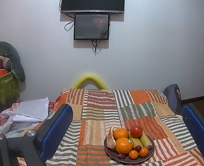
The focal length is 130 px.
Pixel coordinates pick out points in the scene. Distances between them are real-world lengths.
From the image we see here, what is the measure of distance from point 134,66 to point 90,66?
1.787 feet

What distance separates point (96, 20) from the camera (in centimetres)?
134.5

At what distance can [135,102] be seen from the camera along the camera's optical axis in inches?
31.05

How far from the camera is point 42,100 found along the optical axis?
1035 millimetres

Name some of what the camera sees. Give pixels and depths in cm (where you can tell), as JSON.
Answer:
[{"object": "peeled pomelo wedge", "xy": [111, 140], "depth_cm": 46.3}, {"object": "red apple", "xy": [135, 131], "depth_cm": 47.7}, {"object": "dark round plate", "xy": [128, 160], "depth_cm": 40.7}, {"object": "green bag", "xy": [0, 87]}]

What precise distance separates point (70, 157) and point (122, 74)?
133.4 cm

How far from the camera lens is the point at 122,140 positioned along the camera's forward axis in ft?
1.454

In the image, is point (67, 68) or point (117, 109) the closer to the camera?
point (117, 109)

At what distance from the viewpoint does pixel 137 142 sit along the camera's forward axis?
1.488 feet

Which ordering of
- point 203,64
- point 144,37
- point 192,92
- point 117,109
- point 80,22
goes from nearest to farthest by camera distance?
point 117,109 → point 80,22 → point 144,37 → point 203,64 → point 192,92

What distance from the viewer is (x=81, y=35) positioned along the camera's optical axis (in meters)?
1.393

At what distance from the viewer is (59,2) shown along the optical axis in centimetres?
133.0

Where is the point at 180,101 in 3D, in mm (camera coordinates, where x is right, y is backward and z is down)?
(1012, -1528, 277)

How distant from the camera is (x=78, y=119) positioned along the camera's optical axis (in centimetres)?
66.0

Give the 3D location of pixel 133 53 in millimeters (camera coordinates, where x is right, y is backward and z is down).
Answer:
(382, -1556, -363)

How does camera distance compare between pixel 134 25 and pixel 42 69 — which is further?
pixel 42 69

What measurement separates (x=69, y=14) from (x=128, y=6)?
71.1 cm

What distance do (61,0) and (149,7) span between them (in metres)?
1.096
